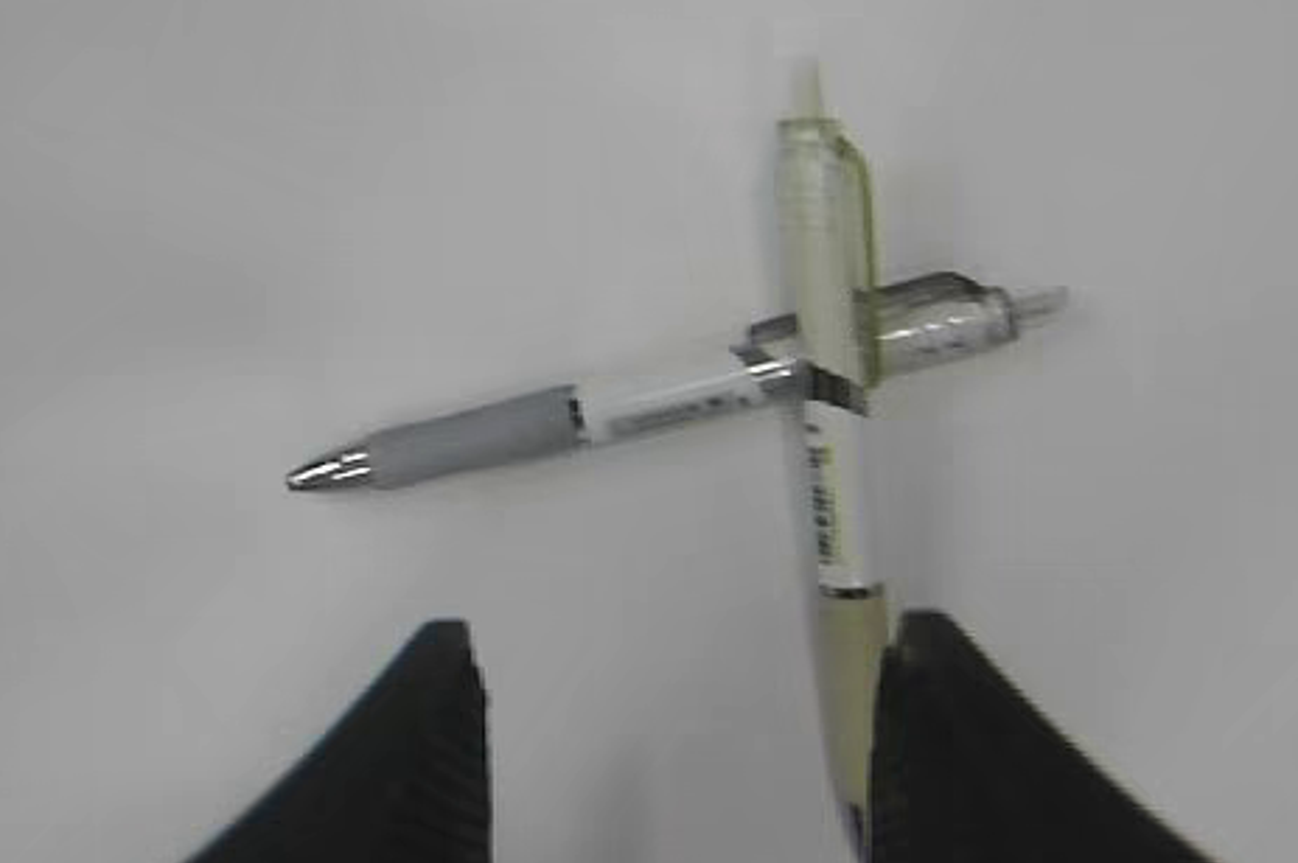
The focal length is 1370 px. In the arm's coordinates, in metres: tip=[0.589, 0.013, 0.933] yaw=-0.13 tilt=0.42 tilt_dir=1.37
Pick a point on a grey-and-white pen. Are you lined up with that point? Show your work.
Grey-and-white pen: pixel (937, 320)
Going straight down, the gripper lands at: (637, 491)
Offset right in the image: about 0.057 m
Offset up in the image: about 0.033 m
Image right, in the arm's axes = (cos(yaw), sin(yaw)) = (cos(-0.13), sin(-0.13)) = (0.992, -0.130)
Image up, in the arm's axes = (-sin(yaw), cos(yaw)) = (0.130, 0.992)
Move = offset right * image right + offset up * image up = 0.057 * (0.992, -0.130) + 0.033 * (0.130, 0.992) = (0.061, 0.025) m
Target = tip + move = (0.589, 0.013) + (0.061, 0.025) = (0.650, 0.038) m
Distance to move = sqrt(0.061^2 + 0.025^2) = 0.066 m
Lined up (within 0.02 m)? 0.066 >= 0.02, so no
